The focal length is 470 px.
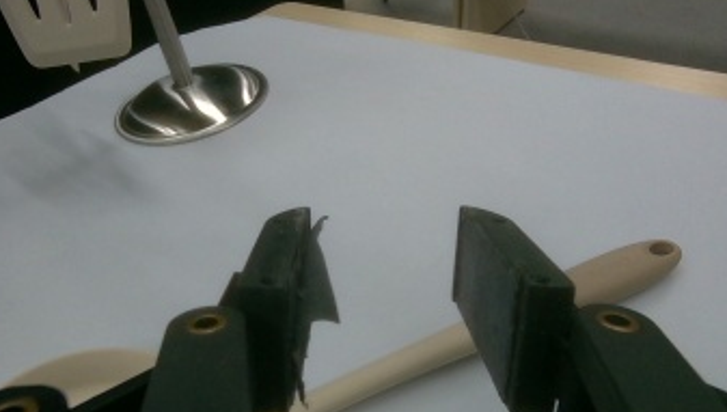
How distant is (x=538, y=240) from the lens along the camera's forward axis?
277mm

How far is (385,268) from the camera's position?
27.2 cm

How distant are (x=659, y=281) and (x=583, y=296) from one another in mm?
48

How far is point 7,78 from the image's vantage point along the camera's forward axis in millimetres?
741

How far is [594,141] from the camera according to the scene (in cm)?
34.1

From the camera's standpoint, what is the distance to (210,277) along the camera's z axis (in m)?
0.280

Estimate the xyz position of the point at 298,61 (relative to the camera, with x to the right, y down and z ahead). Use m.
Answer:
(-0.068, -0.151, 0.489)

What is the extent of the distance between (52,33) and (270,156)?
172 mm

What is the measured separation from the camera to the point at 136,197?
0.344 m

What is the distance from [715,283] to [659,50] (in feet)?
6.371

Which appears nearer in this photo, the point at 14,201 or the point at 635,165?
the point at 635,165

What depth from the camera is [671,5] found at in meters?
2.111

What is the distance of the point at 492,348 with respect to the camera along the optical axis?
0.083 meters

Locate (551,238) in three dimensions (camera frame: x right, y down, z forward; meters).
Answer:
(0.109, 0.019, 0.277)

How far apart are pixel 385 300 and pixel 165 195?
192 millimetres

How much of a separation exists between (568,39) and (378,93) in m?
1.871

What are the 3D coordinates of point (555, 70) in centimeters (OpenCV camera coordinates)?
(16.7, -11.8, 41.7)

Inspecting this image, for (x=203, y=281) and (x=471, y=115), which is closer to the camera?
(x=203, y=281)

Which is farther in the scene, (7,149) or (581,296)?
(7,149)

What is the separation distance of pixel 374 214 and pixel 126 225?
175mm

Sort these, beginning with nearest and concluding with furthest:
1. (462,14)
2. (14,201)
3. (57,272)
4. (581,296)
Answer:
(581,296)
(57,272)
(14,201)
(462,14)

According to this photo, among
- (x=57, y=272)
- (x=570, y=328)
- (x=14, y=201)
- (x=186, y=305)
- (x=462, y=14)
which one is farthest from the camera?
(x=462, y=14)

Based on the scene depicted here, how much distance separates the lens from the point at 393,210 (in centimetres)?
30.8
